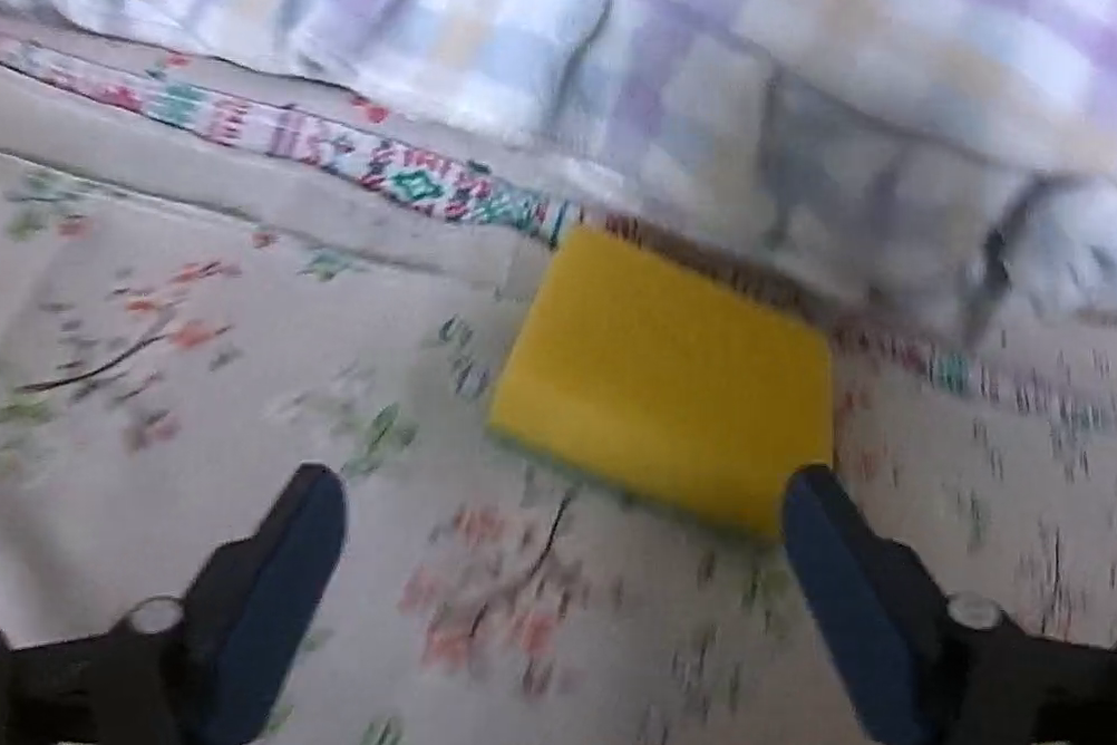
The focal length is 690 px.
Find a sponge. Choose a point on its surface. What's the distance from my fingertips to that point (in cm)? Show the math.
Where the fingertips would meet: pixel (561, 479), depth ≈ 13.1 cm
Sponge: pixel (654, 380), depth ≈ 16.2 cm
Ahead = object depth - fingertip depth = 16.2 - 13.1 = 3.1 cm
Right of the fingertips ≈ 2.2 cm
Down from the fingertips ≈ -1.6 cm
Straight-line distance = sqrt(ahead^2 + right^2 + down^2) = sqrt(3.1^2 + 2.2^2 + (-1.6)^2) = 4.1 cm
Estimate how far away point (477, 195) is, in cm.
21.7
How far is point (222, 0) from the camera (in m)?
0.186
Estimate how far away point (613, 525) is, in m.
0.170
